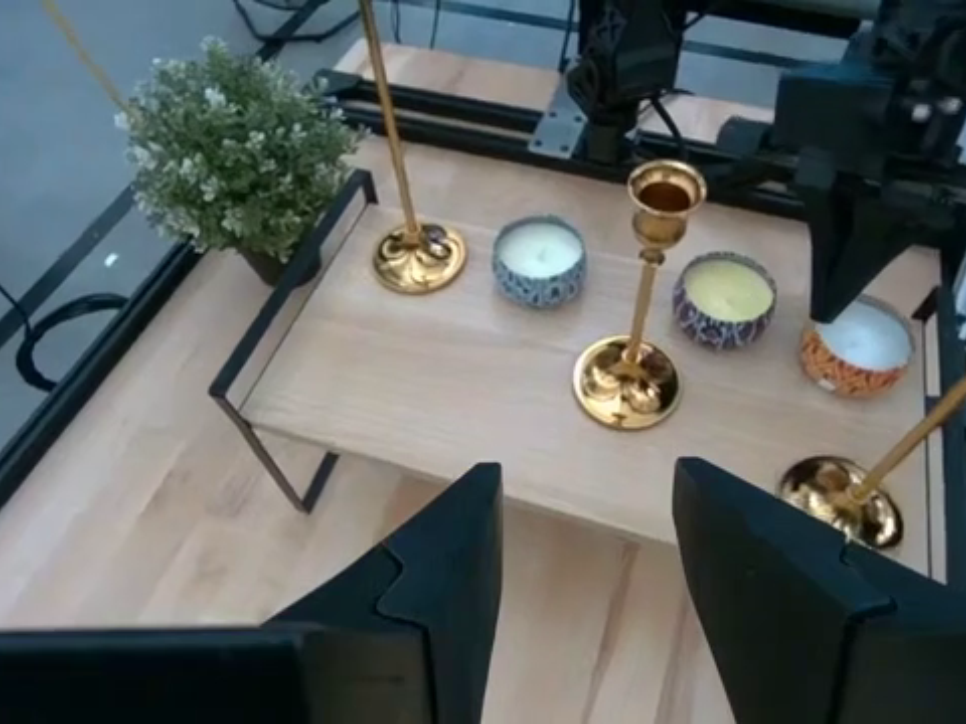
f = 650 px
Please compute the straight-line distance between the gold stem located at x=399, y=171 and the round candle tin located at x=725, y=290.
A) 91.4 cm B) 21.6 cm C) 44.5 cm
B
How wide do my fingers need to spread to hold the round candle tin located at x=725, y=290?
A) 6.3 cm B) 12.5 cm
A
What's the depth to the round candle tin located at x=725, y=290?
A) 14.1 cm B) 24.0 cm C) 69.7 cm D) 40.9 cm
D
